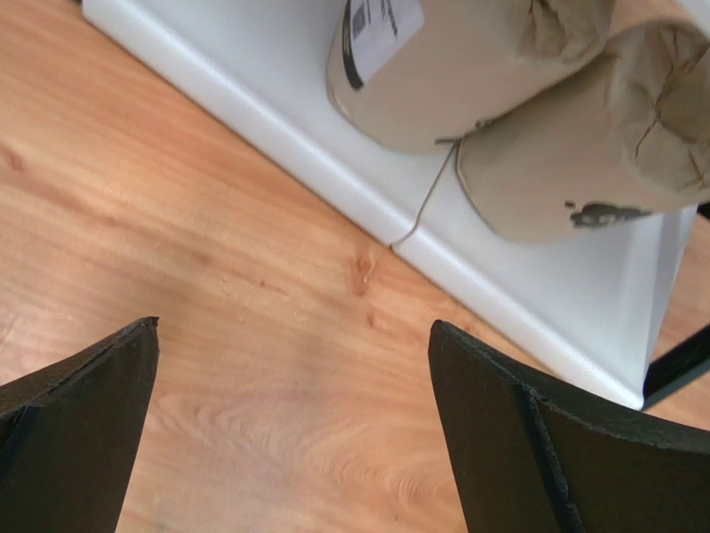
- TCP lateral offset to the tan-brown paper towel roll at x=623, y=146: Right 155 millimeters
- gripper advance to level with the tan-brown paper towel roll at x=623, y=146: 109 millimeters
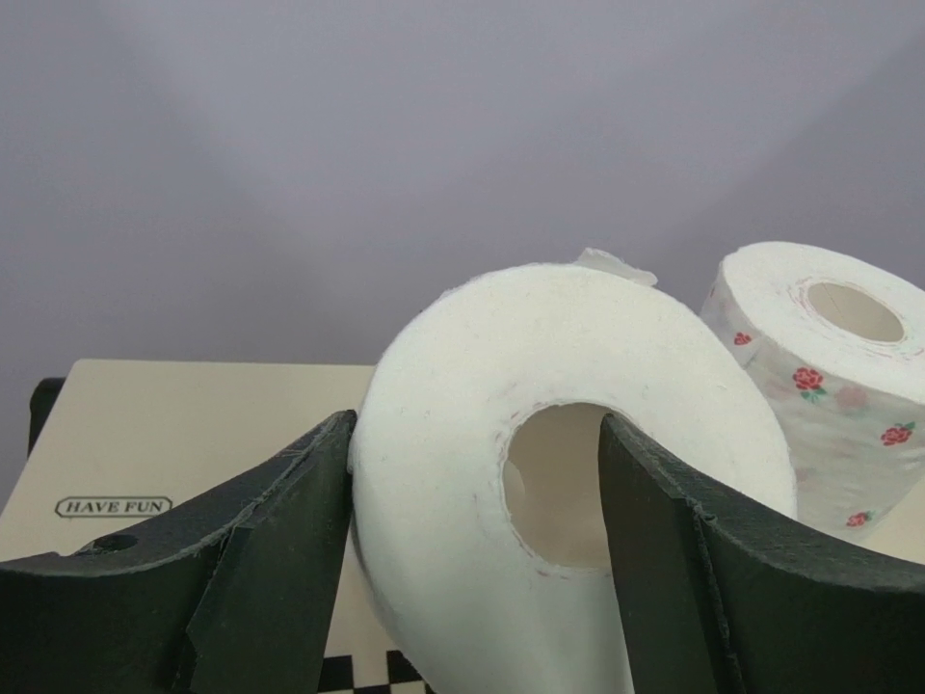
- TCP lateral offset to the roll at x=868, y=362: Right 140 millimeters
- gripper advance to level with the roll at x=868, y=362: 61 millimeters
